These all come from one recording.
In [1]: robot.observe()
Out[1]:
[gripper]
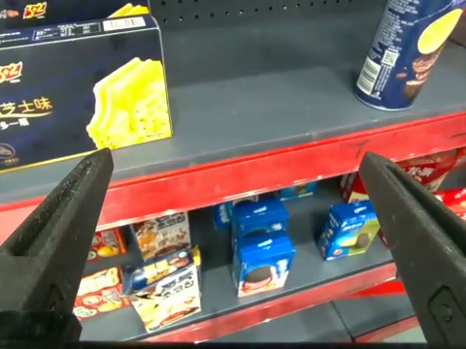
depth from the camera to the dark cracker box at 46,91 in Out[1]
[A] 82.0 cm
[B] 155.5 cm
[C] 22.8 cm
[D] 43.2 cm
C
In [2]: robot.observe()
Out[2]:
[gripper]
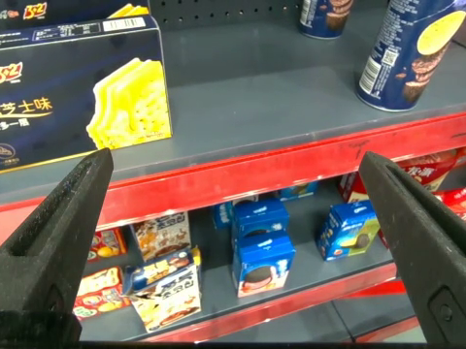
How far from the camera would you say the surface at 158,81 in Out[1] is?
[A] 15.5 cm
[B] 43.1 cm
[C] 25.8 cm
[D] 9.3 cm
C
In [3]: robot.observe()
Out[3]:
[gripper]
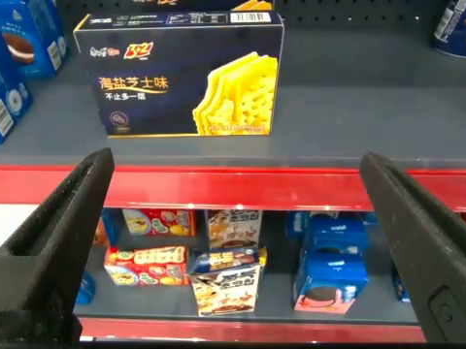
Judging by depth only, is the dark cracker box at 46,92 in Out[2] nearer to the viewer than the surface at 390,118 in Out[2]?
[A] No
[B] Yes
B
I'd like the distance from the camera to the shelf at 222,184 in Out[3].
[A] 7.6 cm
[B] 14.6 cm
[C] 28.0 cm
C
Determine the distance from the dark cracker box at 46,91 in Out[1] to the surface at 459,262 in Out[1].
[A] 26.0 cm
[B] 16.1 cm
A
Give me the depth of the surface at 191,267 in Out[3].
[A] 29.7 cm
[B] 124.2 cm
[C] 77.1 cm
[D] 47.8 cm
D
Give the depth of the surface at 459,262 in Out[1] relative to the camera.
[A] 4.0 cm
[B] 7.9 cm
B
